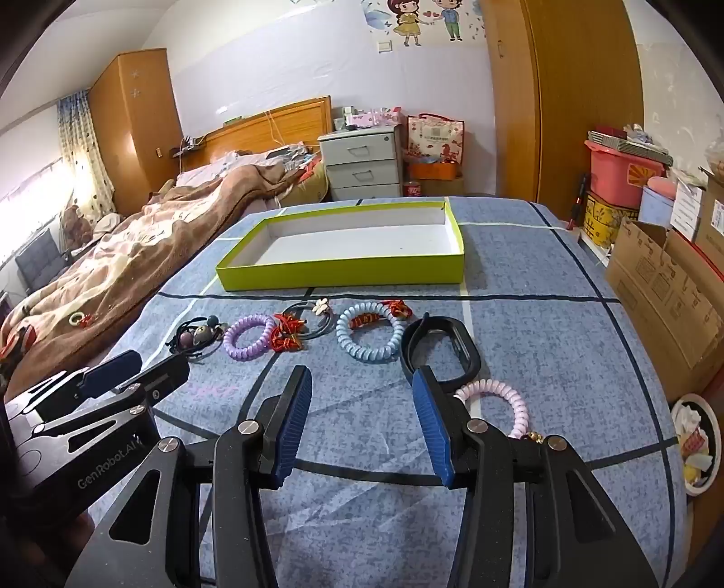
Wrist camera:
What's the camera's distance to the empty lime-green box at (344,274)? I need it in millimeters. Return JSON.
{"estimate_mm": 272}

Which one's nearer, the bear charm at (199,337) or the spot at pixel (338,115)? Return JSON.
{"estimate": "bear charm at (199,337)"}

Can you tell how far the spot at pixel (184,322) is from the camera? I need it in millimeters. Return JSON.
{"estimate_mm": 276}

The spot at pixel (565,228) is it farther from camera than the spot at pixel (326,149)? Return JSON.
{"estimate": false}

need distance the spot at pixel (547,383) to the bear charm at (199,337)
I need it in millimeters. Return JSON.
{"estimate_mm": 304}

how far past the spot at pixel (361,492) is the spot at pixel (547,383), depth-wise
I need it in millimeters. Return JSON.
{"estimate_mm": 30}

